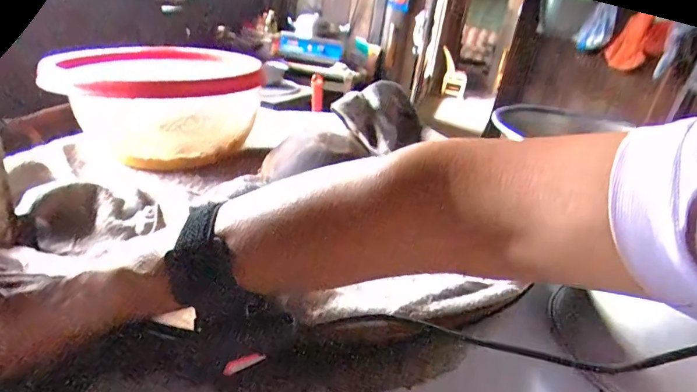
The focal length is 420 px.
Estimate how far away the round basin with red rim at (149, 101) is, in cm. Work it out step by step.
Opposite edges: (35, 82), (264, 82)
True size ~ 27.9 cm
Size in pixels = 264 - 35 = 229 px
Distance = focal length * true size / size in pixels = 420 * 27.9 / 229 = 51.2 cm
